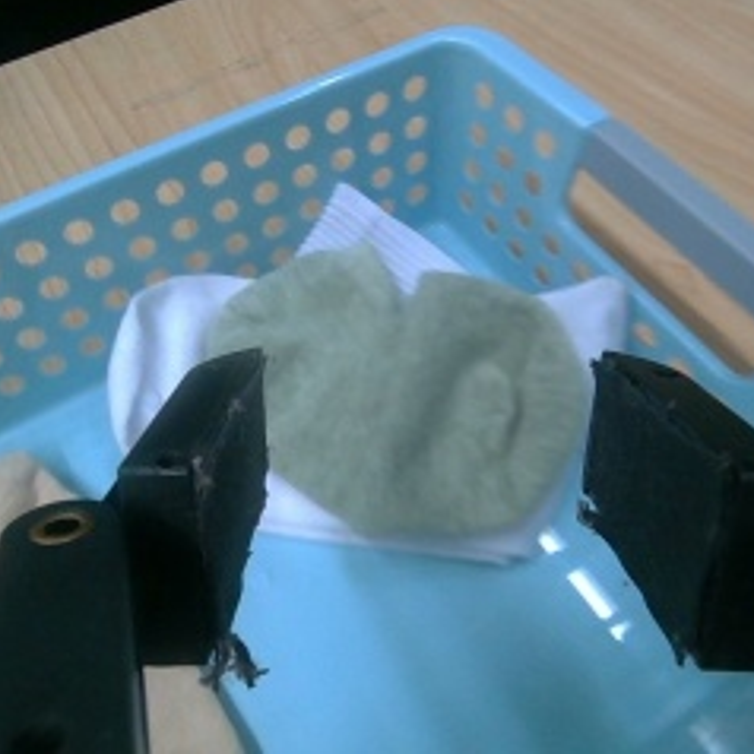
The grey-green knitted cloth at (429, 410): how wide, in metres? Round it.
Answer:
0.08 m
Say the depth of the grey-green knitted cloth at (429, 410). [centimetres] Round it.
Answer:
21 cm
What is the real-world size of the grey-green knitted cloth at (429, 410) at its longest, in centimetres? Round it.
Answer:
12 cm
